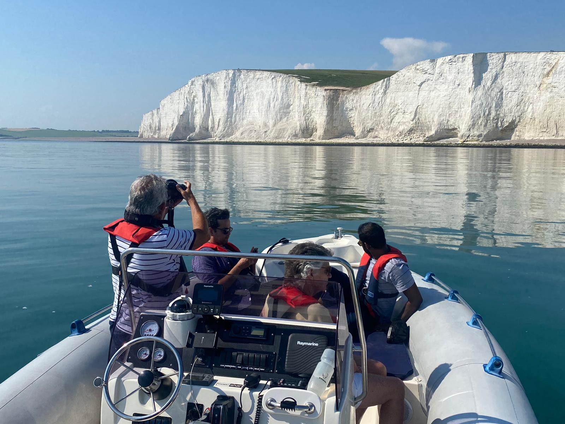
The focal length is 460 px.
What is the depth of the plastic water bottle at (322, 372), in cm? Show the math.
Edges: (334, 350), (313, 392)
Physical size ≈ 18.8 cm
Size in the image = √((334 - 313)² + (392 - 350)²) = 47 px
Distance = focal length × physical size / size in the image = 460 × 18.8 / 47 = 184.0 cm
